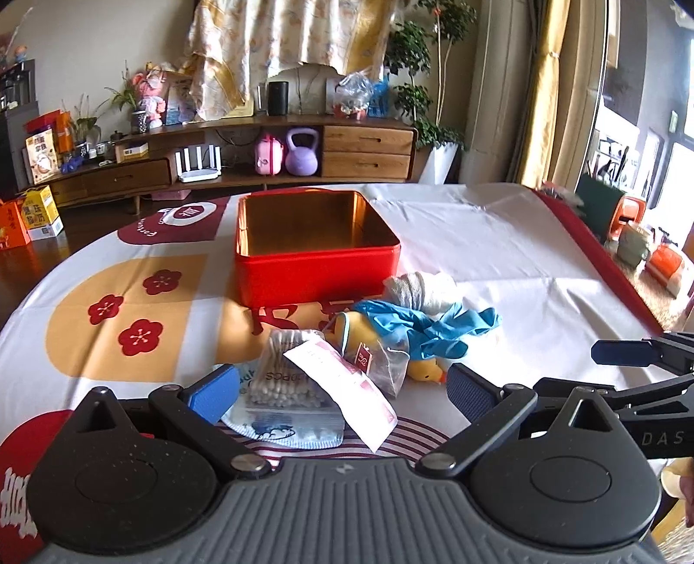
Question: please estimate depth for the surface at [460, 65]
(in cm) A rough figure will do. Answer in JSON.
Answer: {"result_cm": 152}

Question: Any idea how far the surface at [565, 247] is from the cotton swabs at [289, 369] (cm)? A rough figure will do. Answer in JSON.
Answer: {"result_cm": 55}

